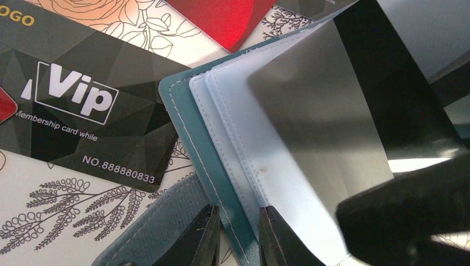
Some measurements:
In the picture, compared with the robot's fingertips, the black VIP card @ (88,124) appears higher.
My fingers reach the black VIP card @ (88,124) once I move 6 centimeters to the left, 4 centimeters up and 1 centimeter forward.
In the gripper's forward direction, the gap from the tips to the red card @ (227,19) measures 5 centimeters.
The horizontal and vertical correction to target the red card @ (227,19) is 1 centimeter to the left and 7 centimeters up.
